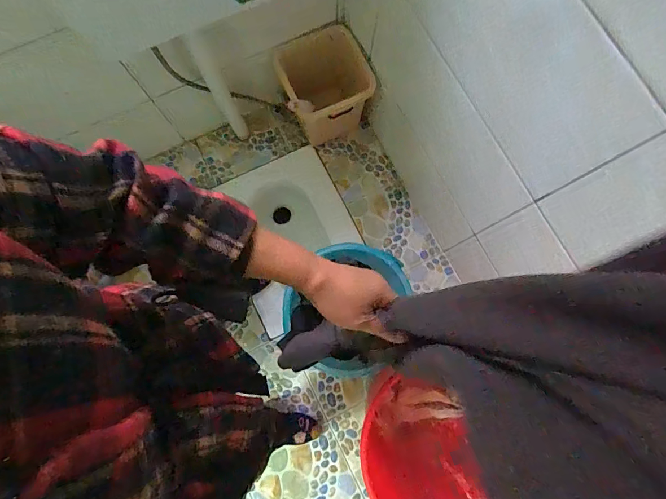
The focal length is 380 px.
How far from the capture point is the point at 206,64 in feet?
3.652

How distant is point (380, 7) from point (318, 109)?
338 millimetres

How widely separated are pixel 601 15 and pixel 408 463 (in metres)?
1.257

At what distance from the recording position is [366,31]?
44.65 inches

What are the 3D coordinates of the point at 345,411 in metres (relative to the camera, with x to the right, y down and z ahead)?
(0.040, 0.513, 1.225)

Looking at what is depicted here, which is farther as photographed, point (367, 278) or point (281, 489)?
point (281, 489)

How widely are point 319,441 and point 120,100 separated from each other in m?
1.156

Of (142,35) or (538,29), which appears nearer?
(142,35)

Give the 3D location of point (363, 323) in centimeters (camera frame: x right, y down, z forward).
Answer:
(3.2, 7.6, 39.8)

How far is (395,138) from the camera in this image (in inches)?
53.23

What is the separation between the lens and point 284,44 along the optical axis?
3.759ft

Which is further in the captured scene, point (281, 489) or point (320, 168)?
point (320, 168)

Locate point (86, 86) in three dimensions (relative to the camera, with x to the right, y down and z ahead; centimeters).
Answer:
(-61.3, -40.8, 93.4)

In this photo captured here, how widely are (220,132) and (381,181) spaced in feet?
2.008

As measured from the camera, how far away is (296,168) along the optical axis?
1.412 metres

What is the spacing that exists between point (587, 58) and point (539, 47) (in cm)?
13.2

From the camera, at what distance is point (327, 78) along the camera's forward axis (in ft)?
4.077

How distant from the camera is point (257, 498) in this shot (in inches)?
46.64

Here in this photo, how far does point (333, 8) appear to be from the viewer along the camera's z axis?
1.082 meters

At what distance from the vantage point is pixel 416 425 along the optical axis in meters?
1.135

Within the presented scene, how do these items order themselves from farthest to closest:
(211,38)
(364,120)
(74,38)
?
(364,120), (211,38), (74,38)

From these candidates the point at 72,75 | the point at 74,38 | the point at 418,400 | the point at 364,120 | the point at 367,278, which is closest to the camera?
the point at 367,278

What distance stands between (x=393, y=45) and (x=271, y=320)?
0.955m
